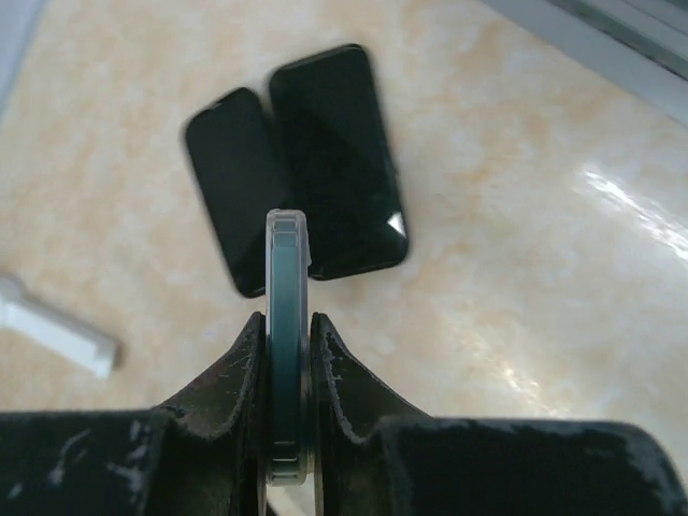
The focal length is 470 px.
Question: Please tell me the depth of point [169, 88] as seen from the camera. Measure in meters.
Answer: 0.382

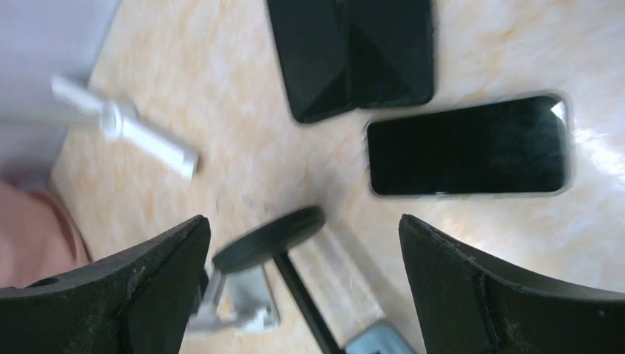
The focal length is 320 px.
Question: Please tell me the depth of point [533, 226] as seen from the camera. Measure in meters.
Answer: 0.241

